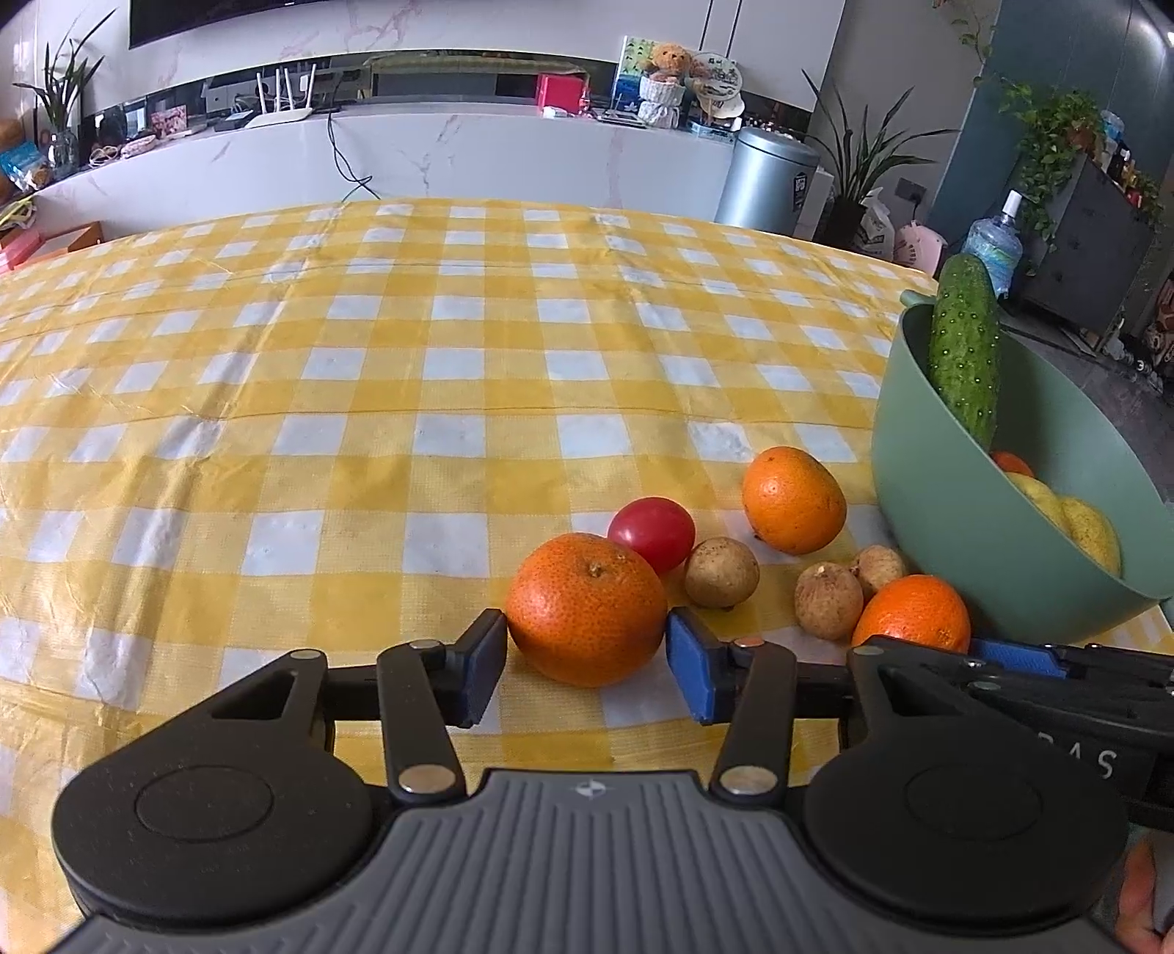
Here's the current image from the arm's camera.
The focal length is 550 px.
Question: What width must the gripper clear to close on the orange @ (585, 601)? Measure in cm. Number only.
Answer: 4.4

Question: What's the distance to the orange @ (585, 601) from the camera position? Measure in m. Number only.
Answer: 0.139

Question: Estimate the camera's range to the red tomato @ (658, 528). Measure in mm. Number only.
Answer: 187

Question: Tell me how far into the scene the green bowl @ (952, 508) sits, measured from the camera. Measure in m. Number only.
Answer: 0.172

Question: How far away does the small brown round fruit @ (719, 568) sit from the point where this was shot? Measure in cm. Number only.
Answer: 18.0

